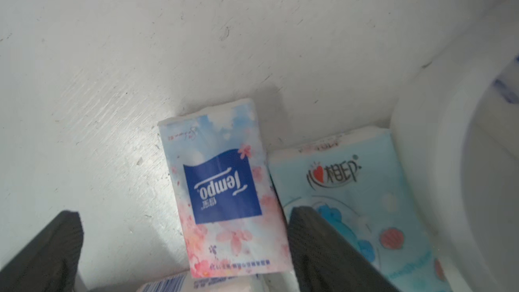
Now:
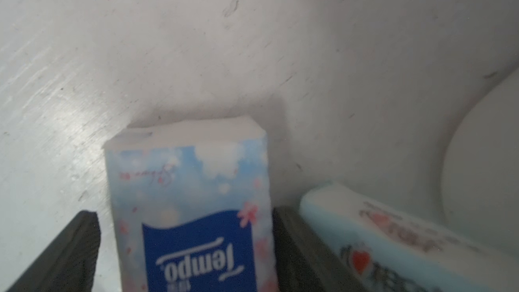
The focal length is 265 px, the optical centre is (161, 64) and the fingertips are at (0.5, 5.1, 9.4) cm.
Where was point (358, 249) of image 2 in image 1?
[314, 168]
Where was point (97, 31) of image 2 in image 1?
[145, 56]
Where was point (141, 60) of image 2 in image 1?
[171, 72]
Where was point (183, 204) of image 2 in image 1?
[204, 149]
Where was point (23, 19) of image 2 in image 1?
[105, 53]
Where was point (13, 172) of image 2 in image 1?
[100, 146]
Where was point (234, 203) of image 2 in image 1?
[235, 144]
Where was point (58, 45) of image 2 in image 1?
[124, 67]
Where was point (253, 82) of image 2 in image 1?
[243, 81]
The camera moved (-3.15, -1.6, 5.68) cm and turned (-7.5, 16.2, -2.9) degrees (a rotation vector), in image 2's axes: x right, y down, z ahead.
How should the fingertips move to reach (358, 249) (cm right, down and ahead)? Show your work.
In image 1: (314, 168)
Lens distortion: small
Without the rotation = (314, 168) rotated by (7.5, -16.2, 2.9) degrees = (219, 126)
Parallax in x = 219 − 358 = -139 px
Pixels from centre = 219 − 161 = 58 px
Depth = (focal length × move right − pixels from centre × move ahead) ÷ parallax = (265 × (-3.15) − 58 × 5.68) ÷ (-139) = (-834.75 − 329.44) ÷ (-139) = -1164.19 ÷ (-139) = 8.4 cm
Right of the camera ≈ 6.2 cm
Down from the camera ≈ 5.5 cm
Offset = (right, down, depth) − fingertips = (6.2, 5.5, 8.4) − (0.5, 5.1, 9.4) = (5.7, 0.4, -1.0) cm
Between the fingers? no
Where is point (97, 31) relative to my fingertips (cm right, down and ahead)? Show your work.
In image 1: (145, 56)
Lens distortion: small
Without the rotation = (145, 56) rotated by (7.5, -16.2, 2.9) degrees = (67, 16)
Parallax in x = 67 − 97 = -30 px
Pixels from centre = 67 − 161 = -94 px
Depth = (focal length × move right − pixels from centre × move ahead) ÷ parallax = (265 × (-3.15) − (-94) × 5.68) ÷ (-30) = (-834.75 − (-533.92)) ÷ (-30) = -300.83 ÷ (-30) = 10.0 cm
Right of the camera = (x − centre x) × depth ÷ focal length = (97 − 161) × 10.0 ÷ 265 = -2.4 cm
Down from the camera = (y − centre y) × depth ÷ focal length = (31 − 64) × 10.0 ÷ 265 = -1.2 cm
Offset = (right, down, depth) − fingertips = (-2.4, -1.2, 10.0) − (0.5, 5.1, 9.4) = (-2.9, -6.3, 0.6) cm
Between the fingers? no
